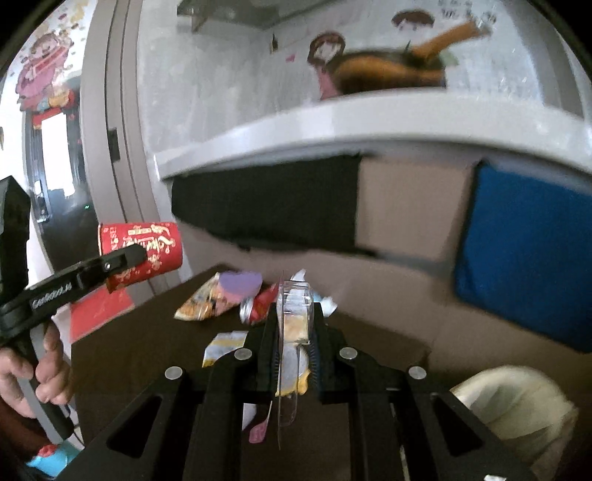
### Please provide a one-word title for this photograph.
Tidying

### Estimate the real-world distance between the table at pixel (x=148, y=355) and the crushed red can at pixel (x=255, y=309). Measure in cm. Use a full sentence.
Measured point to point, the table at pixel (x=148, y=355) and the crushed red can at pixel (x=255, y=309) are 23.4 cm apart.

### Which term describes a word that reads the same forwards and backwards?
A palindrome

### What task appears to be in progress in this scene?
The litter on the table appears to be being cleared away.

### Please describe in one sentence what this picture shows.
A wide-angle indoor view shows black gripper equipment over a dark table scattered with small items and packaging, with a red can held at the left, a lined bin at the right, and a white shelf above.

